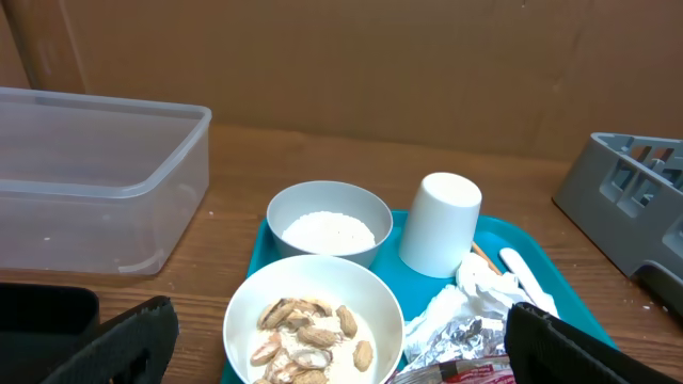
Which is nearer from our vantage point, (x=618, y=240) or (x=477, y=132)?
(x=618, y=240)

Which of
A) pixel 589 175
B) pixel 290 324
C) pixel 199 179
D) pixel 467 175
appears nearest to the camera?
pixel 290 324

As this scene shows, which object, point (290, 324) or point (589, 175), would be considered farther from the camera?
point (589, 175)

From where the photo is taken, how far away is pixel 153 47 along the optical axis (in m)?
0.55

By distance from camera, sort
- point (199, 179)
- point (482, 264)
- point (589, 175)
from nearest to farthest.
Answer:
point (482, 264), point (199, 179), point (589, 175)

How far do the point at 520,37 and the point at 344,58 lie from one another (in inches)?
10.62

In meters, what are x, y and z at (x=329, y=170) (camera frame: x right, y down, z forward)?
(-0.020, -0.034, 0.505)

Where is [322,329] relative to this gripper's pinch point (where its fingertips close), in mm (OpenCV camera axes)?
(-15, 70, 169)

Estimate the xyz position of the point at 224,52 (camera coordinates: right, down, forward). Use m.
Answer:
(-0.188, -0.223, 0.547)

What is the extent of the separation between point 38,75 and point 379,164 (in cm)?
59.0

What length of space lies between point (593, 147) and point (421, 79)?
261 mm

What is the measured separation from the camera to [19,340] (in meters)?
0.24

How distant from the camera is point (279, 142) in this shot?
0.57 m

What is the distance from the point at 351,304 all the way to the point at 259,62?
0.43 m

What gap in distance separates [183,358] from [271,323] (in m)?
0.07

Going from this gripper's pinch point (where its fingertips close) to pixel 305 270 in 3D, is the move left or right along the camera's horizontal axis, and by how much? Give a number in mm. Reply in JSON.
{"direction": "left", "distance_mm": 29}

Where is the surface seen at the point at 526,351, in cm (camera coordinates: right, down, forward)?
(4.6, 4.0, 8.6)

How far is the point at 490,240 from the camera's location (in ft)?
1.29

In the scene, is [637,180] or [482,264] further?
[637,180]

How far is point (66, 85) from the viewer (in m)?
0.58

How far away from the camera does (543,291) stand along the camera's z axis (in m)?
0.34

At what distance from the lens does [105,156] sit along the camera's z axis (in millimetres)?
409

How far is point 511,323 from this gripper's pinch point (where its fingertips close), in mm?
47

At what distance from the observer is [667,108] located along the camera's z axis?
571 millimetres

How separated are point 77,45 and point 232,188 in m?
0.38

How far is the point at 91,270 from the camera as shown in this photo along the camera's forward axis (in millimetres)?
297

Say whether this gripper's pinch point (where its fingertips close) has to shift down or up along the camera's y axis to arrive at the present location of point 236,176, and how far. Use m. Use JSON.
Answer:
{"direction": "up", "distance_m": 0.056}
